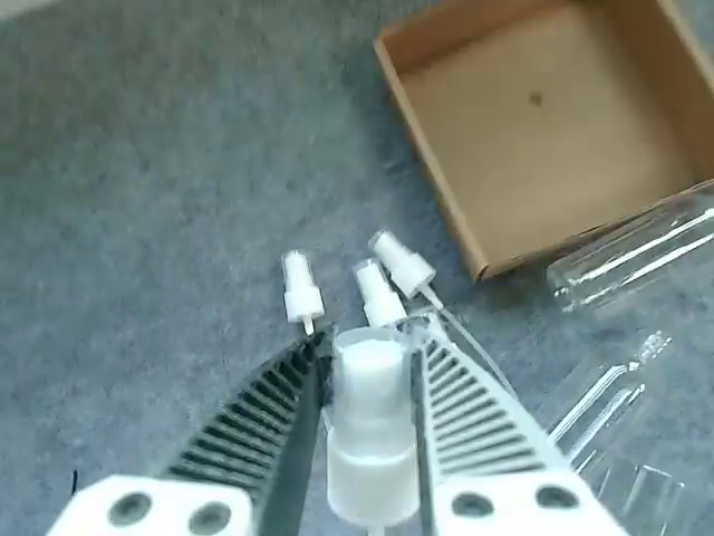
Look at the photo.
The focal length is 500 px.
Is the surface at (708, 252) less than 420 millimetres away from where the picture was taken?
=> yes
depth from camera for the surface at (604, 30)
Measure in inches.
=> 12.7 inches
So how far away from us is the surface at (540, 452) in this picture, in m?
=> 0.086 metres
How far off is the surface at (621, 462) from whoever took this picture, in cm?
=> 27.2 centimetres
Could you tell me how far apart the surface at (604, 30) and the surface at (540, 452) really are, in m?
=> 0.326 metres
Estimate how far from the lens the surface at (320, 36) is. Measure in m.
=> 0.357 metres
